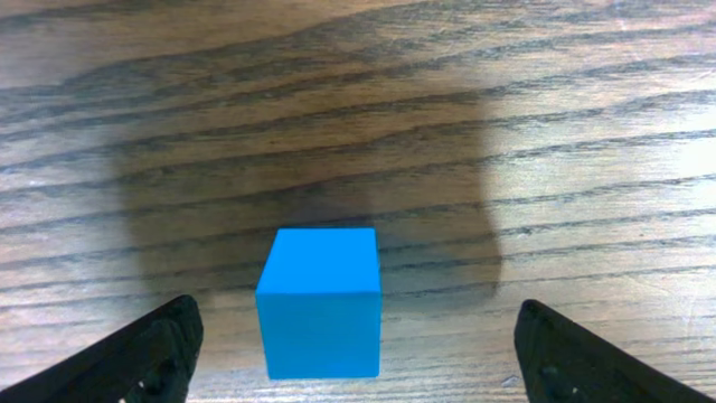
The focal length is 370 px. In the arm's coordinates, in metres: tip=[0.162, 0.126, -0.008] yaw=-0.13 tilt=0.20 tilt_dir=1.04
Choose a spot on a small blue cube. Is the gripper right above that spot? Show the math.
Small blue cube: at (319, 284)
Spot straight below the gripper: (360, 314)
Offset right in the picture: about -0.008 m
Offset up in the picture: about 0.020 m
Picture right, in the arm's axes = (cos(yaw), sin(yaw)) = (cos(-0.13), sin(-0.13)) = (0.992, -0.130)
Picture up, in the arm's axes = (-sin(yaw), cos(yaw)) = (0.130, 0.992)
Move = offset right * picture right + offset up * picture up = -0.008 * (0.992, -0.130) + 0.020 * (0.130, 0.992) = (-0.005, 0.021) m
Target = tip + move = (0.162, 0.126) + (-0.005, 0.021) = (0.157, 0.147) m
Distance to move = sqrt((-0.005)^2 + 0.021^2) = 0.022 m
Lined up (within 0.02 m)? 0.022 >= 0.02, so no
